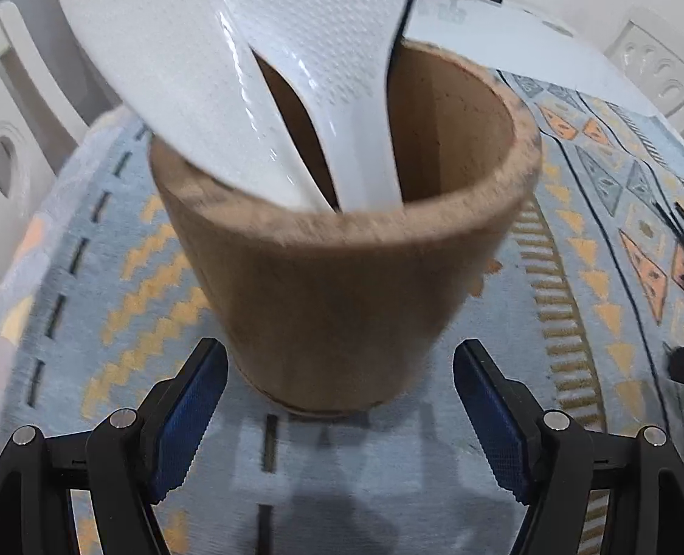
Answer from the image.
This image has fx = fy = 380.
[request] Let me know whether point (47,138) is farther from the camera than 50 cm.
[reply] no
